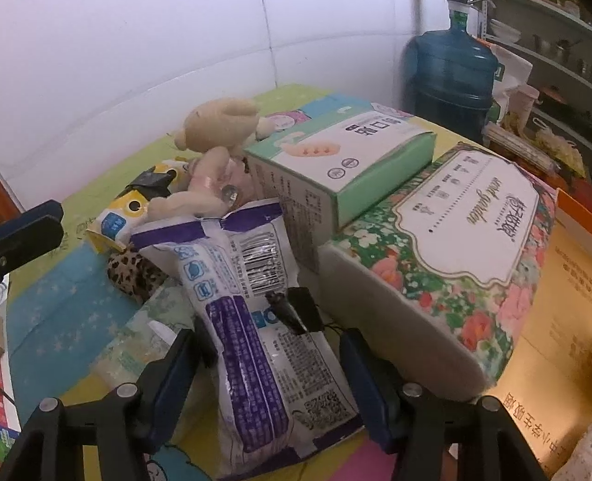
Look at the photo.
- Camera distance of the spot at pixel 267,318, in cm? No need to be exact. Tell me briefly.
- About 11 centimeters from the camera.
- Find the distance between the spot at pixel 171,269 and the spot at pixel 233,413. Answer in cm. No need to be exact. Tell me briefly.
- roughly 6 centimeters
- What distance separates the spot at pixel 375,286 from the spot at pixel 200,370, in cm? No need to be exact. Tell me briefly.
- Roughly 8 centimeters.
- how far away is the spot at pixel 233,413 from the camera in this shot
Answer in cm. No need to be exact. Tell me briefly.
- 8 centimeters, roughly.
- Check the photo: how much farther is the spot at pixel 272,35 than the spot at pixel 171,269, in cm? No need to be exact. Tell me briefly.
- 28 centimeters farther.
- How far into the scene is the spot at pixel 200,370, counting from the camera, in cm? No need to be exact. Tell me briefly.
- 11 centimeters or so.
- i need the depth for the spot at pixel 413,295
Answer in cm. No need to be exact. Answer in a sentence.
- I'd estimate 9 centimeters.
